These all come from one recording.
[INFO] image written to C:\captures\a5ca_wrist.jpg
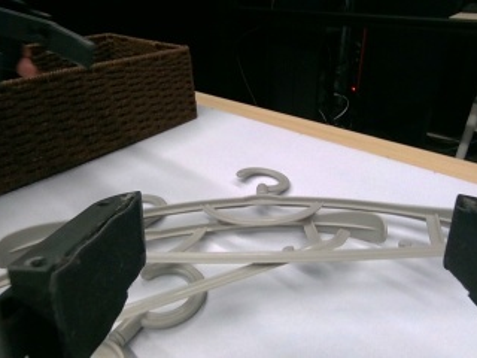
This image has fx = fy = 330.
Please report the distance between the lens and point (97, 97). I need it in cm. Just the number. 45
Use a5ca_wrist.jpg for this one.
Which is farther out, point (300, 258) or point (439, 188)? point (439, 188)
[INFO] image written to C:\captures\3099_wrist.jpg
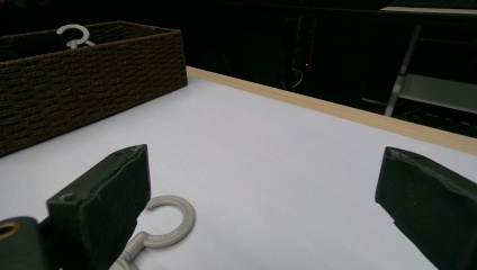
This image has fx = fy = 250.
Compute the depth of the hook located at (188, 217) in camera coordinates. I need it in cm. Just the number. 25
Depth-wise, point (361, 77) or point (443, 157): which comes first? point (443, 157)
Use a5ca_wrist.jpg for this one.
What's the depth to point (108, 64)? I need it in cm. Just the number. 44
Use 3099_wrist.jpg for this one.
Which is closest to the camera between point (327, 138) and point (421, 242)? point (421, 242)
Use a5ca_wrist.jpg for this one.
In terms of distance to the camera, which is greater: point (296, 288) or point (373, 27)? point (373, 27)
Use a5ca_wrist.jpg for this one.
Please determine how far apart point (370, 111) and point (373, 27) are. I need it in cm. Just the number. 63
